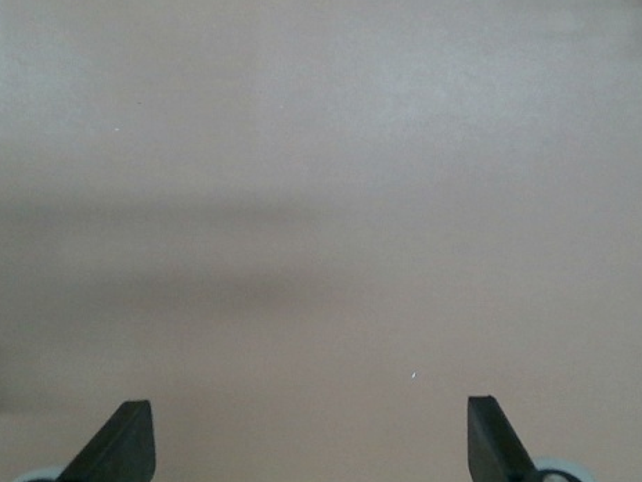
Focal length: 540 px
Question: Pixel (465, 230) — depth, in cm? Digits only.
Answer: 60.2

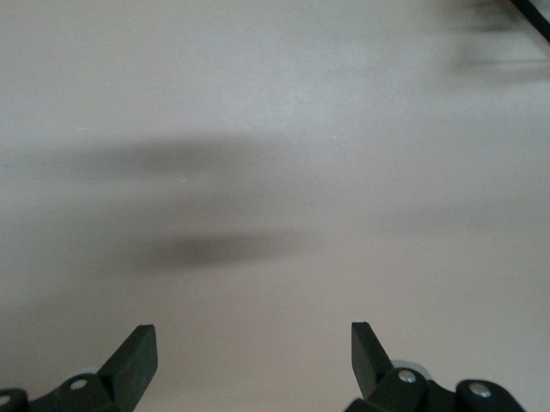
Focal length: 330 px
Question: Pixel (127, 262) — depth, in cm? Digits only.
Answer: 33.3

